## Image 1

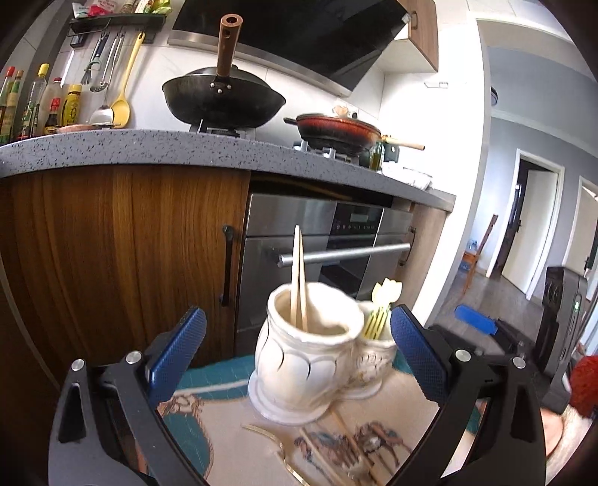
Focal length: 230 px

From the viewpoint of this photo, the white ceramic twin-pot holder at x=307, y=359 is 17 cm away.
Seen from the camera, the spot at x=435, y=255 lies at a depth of 104 cm.
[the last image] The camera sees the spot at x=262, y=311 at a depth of 48 cm.
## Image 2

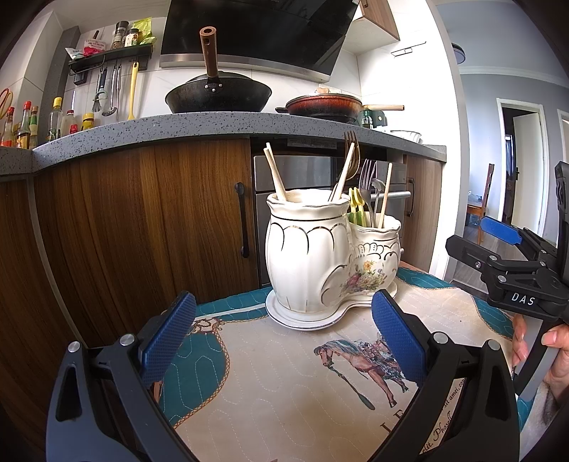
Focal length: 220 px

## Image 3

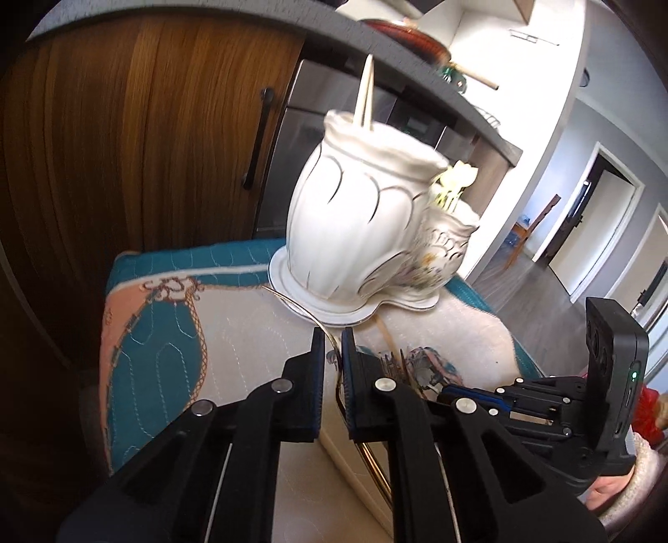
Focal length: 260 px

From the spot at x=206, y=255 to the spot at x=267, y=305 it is 8 cm.
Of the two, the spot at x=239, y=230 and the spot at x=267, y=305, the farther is the spot at x=239, y=230.
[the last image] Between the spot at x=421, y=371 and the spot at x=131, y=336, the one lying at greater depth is the spot at x=421, y=371.
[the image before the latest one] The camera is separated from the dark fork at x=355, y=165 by 23 cm.
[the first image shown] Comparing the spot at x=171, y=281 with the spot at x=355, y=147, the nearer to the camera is the spot at x=171, y=281.
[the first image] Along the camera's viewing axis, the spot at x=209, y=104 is 43 cm out.
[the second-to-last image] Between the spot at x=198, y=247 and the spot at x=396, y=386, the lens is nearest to the spot at x=396, y=386.
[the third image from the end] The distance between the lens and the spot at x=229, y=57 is 29 cm.
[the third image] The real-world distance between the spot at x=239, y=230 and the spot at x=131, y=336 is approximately 29 cm.
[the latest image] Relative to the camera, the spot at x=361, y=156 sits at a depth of 13 cm.
